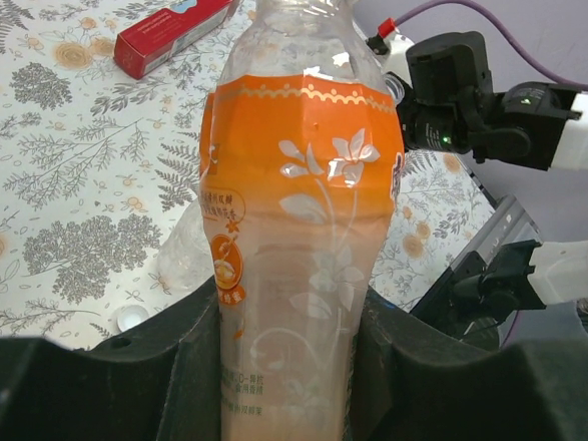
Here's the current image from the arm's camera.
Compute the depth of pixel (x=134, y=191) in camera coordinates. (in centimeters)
around 44.7 centimeters

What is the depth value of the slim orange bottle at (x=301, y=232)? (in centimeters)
around 8.3 centimeters

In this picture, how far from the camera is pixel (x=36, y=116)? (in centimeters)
around 42.8 centimeters

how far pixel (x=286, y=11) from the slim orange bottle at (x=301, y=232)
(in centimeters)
around 5.4 centimeters

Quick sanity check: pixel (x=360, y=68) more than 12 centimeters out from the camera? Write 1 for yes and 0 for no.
0

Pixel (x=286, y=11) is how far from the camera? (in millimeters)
around 94 millimeters

